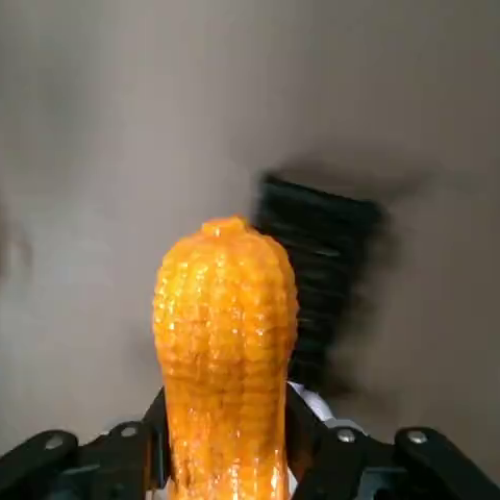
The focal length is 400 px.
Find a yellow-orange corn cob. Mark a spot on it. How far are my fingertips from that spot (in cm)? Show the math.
Where the fingertips would meet: pixel (233, 393), depth ≈ 15.6 cm
Yellow-orange corn cob: pixel (225, 292), depth ≈ 10.8 cm
Forward = object depth - fingertip depth = 10.8 - 15.6 = -4.8 cm
Right of the fingertips ≈ 0.0 cm
Down from the fingertips ≈ -4.4 cm
Total distance = √(forward² + right² + down²) = √((-4.8)² + 0.0² + (-4.4)²) = 6.5 cm
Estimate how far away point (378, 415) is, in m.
0.48
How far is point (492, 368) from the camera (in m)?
0.46
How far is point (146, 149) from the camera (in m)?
0.42
